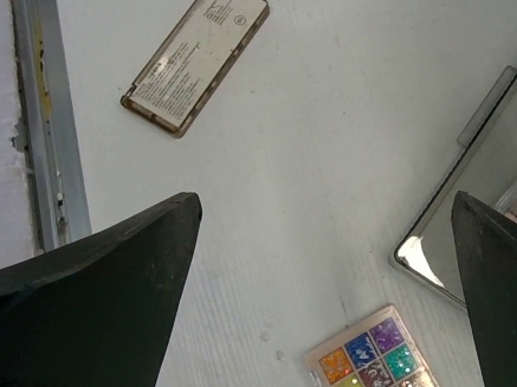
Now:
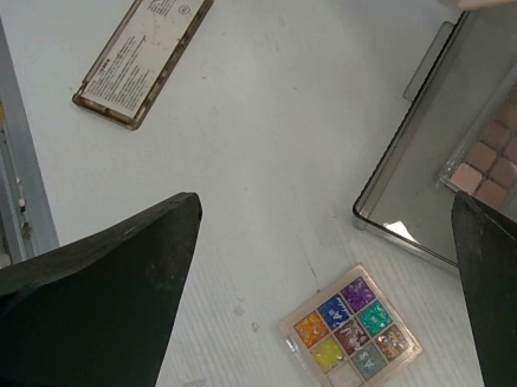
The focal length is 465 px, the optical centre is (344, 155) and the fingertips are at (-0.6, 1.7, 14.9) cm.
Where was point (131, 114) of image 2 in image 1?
[177, 122]
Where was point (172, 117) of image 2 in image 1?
[217, 130]
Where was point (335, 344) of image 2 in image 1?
[359, 384]
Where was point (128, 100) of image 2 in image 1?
[175, 107]
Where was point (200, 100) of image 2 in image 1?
[247, 114]
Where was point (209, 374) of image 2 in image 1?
out of view
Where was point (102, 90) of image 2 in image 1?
[150, 95]
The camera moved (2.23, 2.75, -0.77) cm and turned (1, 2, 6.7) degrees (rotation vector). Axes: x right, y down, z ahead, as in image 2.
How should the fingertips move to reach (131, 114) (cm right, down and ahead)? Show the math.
Same point in image 1: (177, 122)
Lens distortion: small
With the camera's turn undone = (177, 122) rotated by (-1, -2, -6.7) degrees = (156, 151)
Disparity in y = 151 - 114 = 37 px
Pixels from centre = 151 - 155 = -4 px
Depth = (focal length * move down - pixels from centre * move ahead) / disparity = (465 * 2.75 - (-4) * (-0.77)) / 37 = (1278.75 - 3.08) / 37 = 1275.67 / 37 = 34.5 cm
Right of the camera: about -16.0 cm
Down from the camera: about -3.1 cm
From the fingertips = (right, down, depth) - fingertips = (-16.0, -3.1, 34.5) - (-0.6, 1.7, 14.9) = (-15.4, -4.8, 19.6) cm
Between the fingers? no
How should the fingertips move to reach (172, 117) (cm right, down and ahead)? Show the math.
Same point in image 1: (217, 130)
Lens distortion: small
With the camera's turn undone = (217, 130) rotated by (-1, -2, -6.7) degrees = (198, 154)
Disparity in y = 154 - 117 = 37 px
Pixels from centre = 154 - 155 = -1 px
Depth = (focal length * move down - pixels from centre * move ahead) / disparity = (465 * 2.75 - (-1) * (-0.77)) / 37 = (1278.75 - 0.77) / 37 = 1277.98 / 37 = 34.5 cm
Right of the camera = (x - centre x) * depth / focal length = (172 - 344) * 34.5 / 465 = -12.8 cm
Down from the camera = (y - centre y) * depth / focal length = (117 - 155) * 34.5 / 465 = -2.8 cm
From the fingertips = (right, down, depth) - fingertips = (-12.8, -2.8, 34.5) - (-0.6, 1.7, 14.9) = (-12.2, -4.5, 19.6) cm
Between the fingers? no
